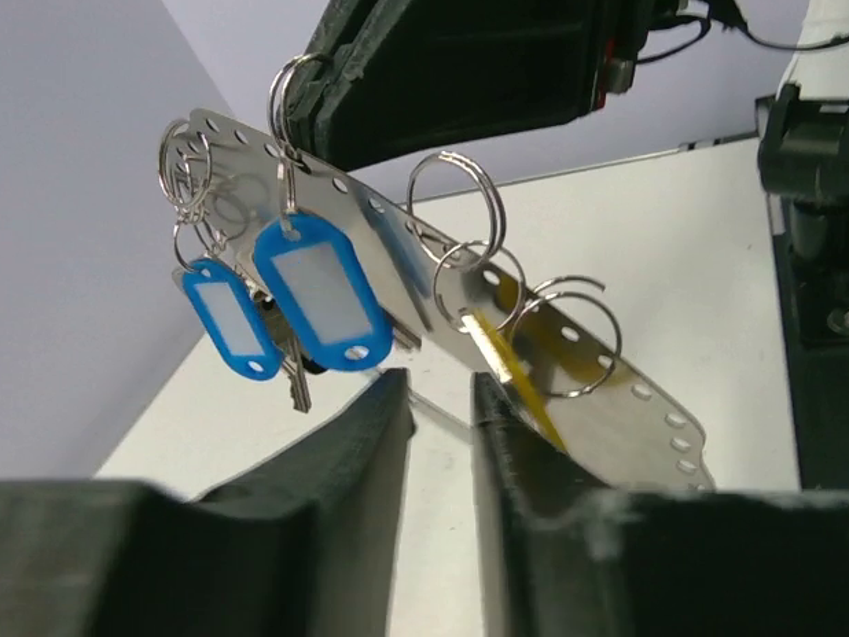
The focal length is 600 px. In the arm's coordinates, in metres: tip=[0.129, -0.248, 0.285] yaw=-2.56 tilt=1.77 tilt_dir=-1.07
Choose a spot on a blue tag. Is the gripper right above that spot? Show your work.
Blue tag: at (311, 272)
Going straight down, the gripper lands at: (439, 382)
Offset right in the image ~ -0.013 m
Offset up in the image ~ 0.000 m
Image right, in the arm's axes = (cos(yaw), sin(yaw)) = (cos(-2.56), sin(-2.56)) = (-0.836, -0.549)
Image up, in the arm's axes = (-sin(yaw), cos(yaw)) = (0.549, -0.836)
Move = offset right * image right + offset up * image up = -0.013 * (-0.836, -0.549) + 0.000 * (0.549, -0.836) = (0.011, 0.007) m
Target = tip + move = (0.129, -0.248) + (0.011, 0.007) = (0.140, -0.241) m
Distance to move = sqrt(0.011**2 + 0.007**2) = 0.013 m
Lined up (within 0.02 m)? 0.013 < 0.02, so yes
